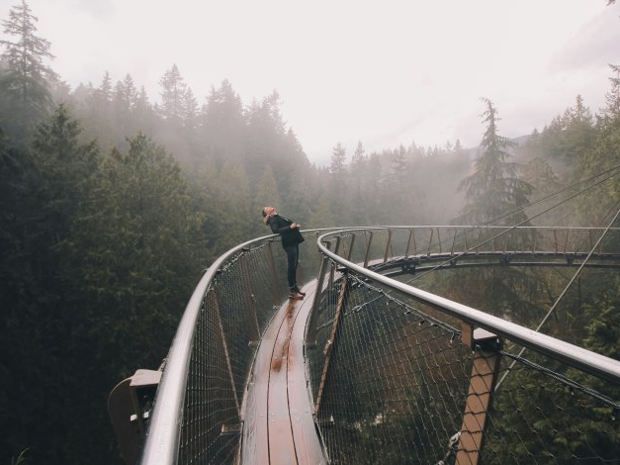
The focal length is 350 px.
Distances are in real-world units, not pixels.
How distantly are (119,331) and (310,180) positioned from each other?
2304 inches

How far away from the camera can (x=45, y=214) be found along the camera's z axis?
1894 centimetres

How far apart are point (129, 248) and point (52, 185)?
16.4 feet

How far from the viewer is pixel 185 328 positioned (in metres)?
1.40

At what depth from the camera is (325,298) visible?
569cm

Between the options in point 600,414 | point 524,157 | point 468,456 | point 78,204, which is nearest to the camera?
point 468,456

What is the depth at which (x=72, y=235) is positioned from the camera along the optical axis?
62.0 feet

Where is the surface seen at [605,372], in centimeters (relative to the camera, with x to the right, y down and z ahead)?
(76, 36, 89)

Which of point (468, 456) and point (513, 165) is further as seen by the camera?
point (513, 165)

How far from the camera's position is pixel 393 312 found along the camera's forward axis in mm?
2051

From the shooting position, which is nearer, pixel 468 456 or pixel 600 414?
pixel 468 456

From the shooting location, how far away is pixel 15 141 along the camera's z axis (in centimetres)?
2437

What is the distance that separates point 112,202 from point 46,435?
11.7 meters

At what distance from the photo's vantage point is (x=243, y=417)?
2995 millimetres

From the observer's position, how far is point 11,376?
611 inches

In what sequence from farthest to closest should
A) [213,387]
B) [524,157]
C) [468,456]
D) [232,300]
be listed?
[524,157] > [232,300] > [213,387] > [468,456]

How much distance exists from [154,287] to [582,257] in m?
20.5

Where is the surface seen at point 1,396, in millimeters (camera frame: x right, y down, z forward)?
(-12572, 6673, 14671)

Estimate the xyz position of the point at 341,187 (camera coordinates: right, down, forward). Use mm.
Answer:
(6235, -8823, 68868)

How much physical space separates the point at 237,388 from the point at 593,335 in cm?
953

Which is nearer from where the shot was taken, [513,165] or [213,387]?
[213,387]

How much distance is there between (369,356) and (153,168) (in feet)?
83.9

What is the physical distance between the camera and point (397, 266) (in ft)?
40.6
